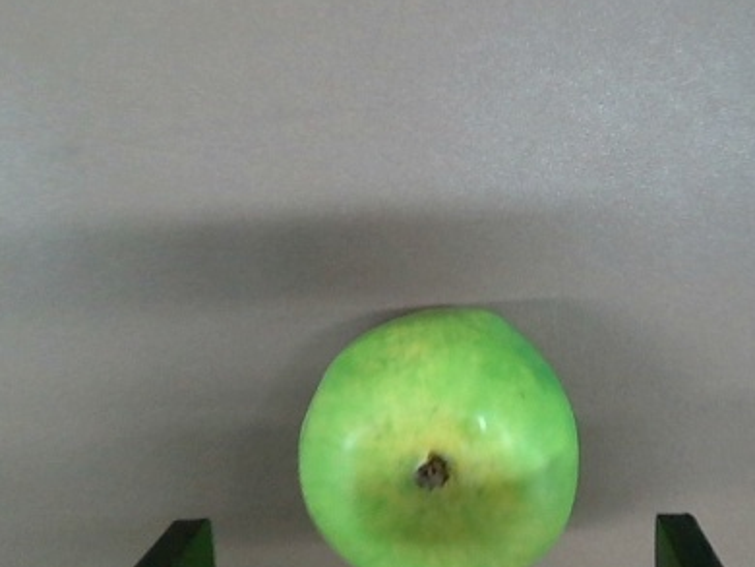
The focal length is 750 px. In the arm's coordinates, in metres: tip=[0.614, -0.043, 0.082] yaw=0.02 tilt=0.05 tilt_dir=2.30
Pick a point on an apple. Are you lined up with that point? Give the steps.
Apple: at (438, 449)
Going straight down, the gripper lands at: (442, 492)
Offset right in the picture ~ -0.001 m
Offset up in the picture ~ 0.011 m
Picture right, in the arm's axes = (cos(yaw), sin(yaw)) = (cos(0.02), sin(0.02)) = (1.000, 0.020)
Picture up, in the arm's axes = (-sin(yaw), cos(yaw)) = (-0.020, 1.000)
Move = offset right * picture right + offset up * picture up = -0.001 * (1.000, 0.020) + 0.011 * (-0.020, 1.000) = (-0.001, 0.011) m
Goal = tip + move = (0.614, -0.043) + (-0.001, 0.011) = (0.613, -0.032) m
Distance to move = sqrt((-0.001)**2 + 0.011**2) = 0.011 m
Lined up (within 0.02 m)? 0.011 < 0.02, so yes
